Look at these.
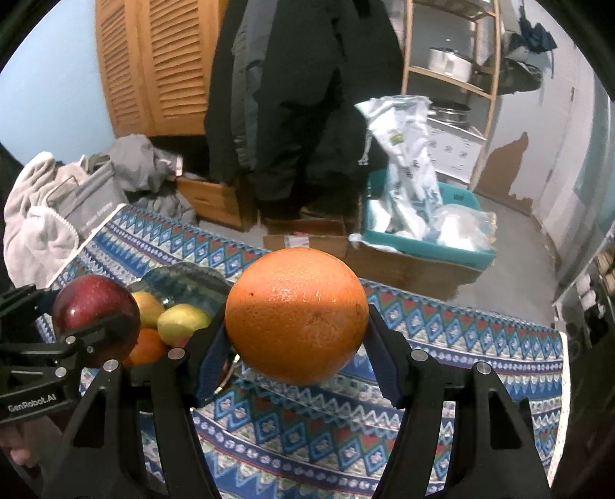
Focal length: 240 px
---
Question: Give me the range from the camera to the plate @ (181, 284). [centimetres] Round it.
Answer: 37

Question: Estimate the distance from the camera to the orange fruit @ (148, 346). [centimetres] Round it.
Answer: 25

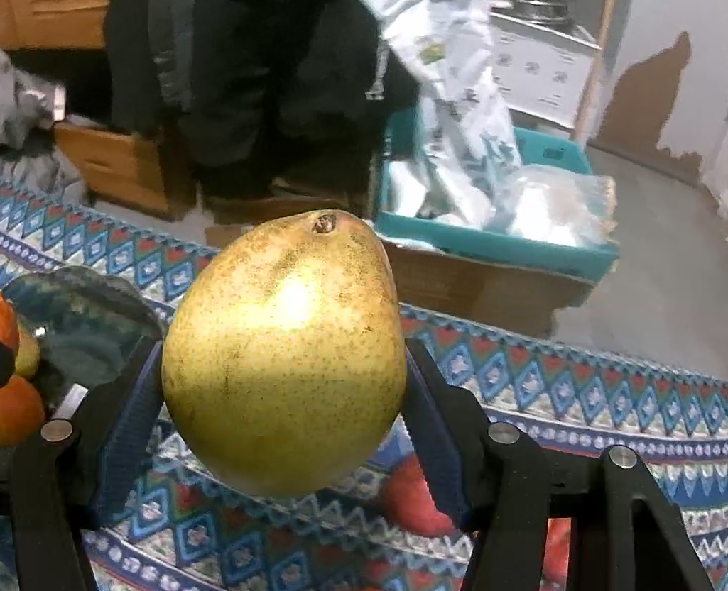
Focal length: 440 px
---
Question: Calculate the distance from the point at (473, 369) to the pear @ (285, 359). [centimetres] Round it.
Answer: 32

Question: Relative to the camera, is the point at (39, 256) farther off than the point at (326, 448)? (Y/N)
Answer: Y

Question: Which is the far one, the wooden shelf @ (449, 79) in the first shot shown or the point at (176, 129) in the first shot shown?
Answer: point at (176, 129) in the first shot shown

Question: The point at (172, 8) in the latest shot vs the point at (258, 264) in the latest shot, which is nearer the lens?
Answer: point at (258, 264) in the latest shot

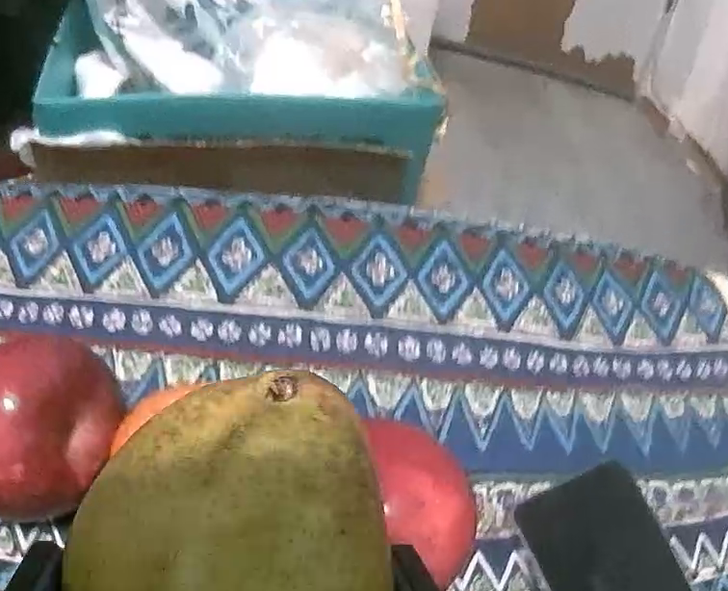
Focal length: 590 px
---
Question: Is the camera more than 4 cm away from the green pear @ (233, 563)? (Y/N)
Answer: Y

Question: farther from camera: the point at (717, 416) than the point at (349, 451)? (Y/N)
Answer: Y

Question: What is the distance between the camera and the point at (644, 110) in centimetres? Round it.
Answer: 165

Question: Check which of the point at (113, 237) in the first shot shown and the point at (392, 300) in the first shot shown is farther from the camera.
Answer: point at (113, 237) in the first shot shown

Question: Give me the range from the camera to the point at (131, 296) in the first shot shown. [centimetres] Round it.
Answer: 13

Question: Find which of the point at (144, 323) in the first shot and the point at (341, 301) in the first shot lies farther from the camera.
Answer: point at (144, 323) in the first shot

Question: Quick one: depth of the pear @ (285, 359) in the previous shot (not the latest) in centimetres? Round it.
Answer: 8

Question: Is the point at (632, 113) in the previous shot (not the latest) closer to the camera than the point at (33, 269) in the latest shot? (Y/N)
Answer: N

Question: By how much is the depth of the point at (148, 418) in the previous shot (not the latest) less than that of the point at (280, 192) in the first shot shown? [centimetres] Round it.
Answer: 51

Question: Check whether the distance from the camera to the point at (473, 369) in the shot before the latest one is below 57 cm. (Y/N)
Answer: Y

